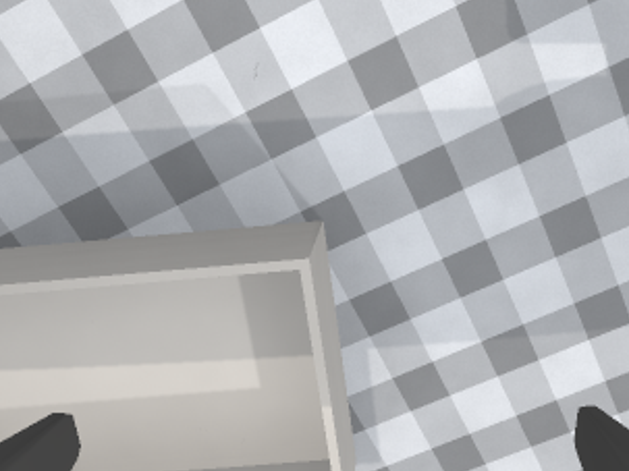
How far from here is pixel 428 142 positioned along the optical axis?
19.9 cm

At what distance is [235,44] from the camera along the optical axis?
19.8cm

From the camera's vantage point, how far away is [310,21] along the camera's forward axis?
0.19 m

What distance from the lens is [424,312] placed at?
0.22 metres

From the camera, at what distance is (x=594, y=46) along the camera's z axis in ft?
0.59

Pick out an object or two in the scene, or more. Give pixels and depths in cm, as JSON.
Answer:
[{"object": "tray", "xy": [121, 359], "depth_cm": 24.0}]

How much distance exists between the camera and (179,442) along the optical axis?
251 millimetres

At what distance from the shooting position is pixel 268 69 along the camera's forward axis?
0.20 m
